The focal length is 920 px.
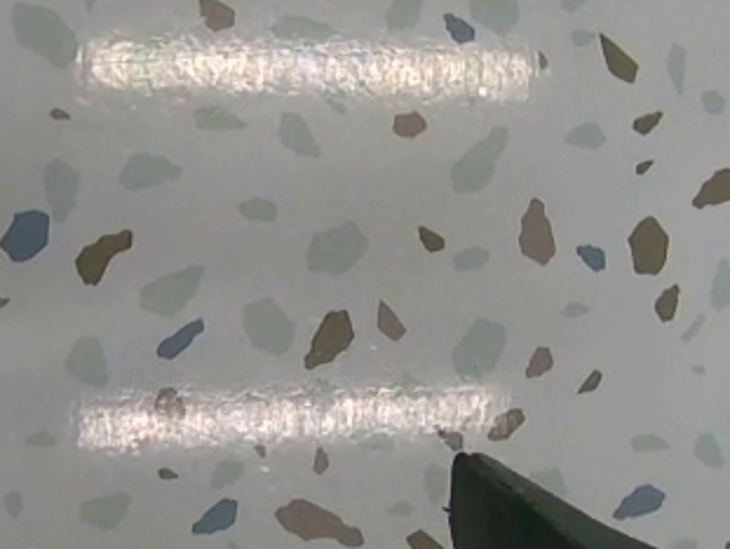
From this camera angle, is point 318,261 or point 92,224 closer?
point 92,224

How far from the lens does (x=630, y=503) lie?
327 millimetres

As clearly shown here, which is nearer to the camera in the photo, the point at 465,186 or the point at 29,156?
the point at 29,156

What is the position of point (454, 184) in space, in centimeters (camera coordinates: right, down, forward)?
(2.6, -2.7, 28.9)

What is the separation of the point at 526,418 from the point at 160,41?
0.167 metres

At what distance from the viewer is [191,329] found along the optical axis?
0.267m

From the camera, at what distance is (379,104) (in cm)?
27.7

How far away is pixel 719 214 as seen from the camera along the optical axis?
1.055ft

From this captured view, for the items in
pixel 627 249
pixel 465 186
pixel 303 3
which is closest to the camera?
pixel 303 3

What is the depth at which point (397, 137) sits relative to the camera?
0.920ft

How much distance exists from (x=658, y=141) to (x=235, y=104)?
0.453 feet

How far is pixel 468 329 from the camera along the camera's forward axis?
0.297 m

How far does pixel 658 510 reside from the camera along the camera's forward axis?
1.087 feet

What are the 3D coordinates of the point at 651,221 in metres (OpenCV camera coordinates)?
(0.091, -0.017, 0.313)

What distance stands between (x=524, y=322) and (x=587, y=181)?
0.049m

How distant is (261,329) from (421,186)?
65 mm

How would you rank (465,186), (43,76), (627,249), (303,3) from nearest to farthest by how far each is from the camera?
(43,76), (303,3), (465,186), (627,249)

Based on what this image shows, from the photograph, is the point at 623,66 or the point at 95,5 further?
the point at 623,66

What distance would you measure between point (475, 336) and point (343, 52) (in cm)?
9.8

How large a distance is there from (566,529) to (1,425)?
0.192 meters

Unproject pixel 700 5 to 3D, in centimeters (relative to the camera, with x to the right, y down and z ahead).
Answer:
(10.4, -8.4, 30.8)

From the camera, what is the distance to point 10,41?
240 mm

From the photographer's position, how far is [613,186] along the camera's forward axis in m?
0.307
